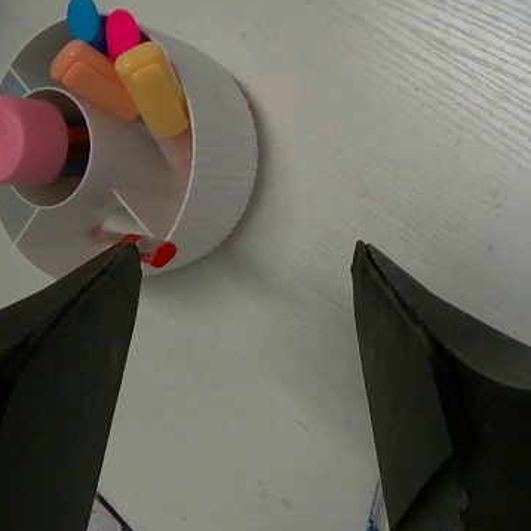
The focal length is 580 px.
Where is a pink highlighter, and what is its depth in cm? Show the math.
Pixel: (14, 138)
Edge pixels: (9, 184), (16, 99)
Size in pixels = sqrt((16 - 9)**2 + (184 - 99)**2) = 85 px
True size ~ 3.9 cm
Depth = focal length * true size / size in pixels = 580 * 3.9 / 85 = 26.6 cm
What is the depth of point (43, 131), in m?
0.27
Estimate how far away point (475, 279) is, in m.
0.32
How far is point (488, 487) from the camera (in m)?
0.06
